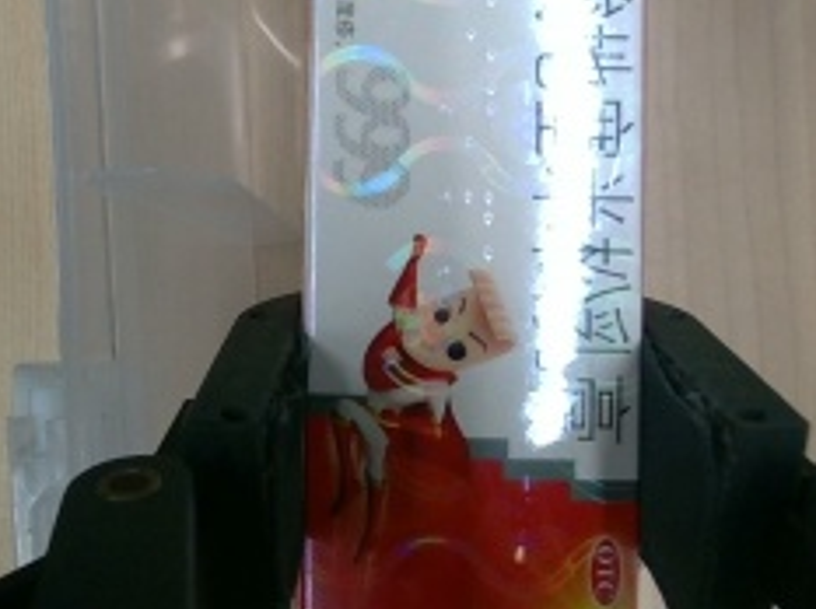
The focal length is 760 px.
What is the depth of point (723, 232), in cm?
20.6
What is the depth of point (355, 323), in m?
0.09
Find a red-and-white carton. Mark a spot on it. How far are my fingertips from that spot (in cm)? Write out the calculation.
Where the fingertips would meet: at (454, 348), depth ≈ 11.2 cm
Red-and-white carton: at (474, 236), depth ≈ 9.1 cm
Forward = object depth - fingertip depth = 9.1 - 11.2 = -2.1 cm
Right of the fingertips ≈ 0.1 cm
Down from the fingertips ≈ -1.5 cm
Total distance = sqrt(forward^2 + right^2 + down^2) = sqrt((-2.1)^2 + 0.1^2 + (-1.5)^2) = 2.6 cm
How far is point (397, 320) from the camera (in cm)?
9.1
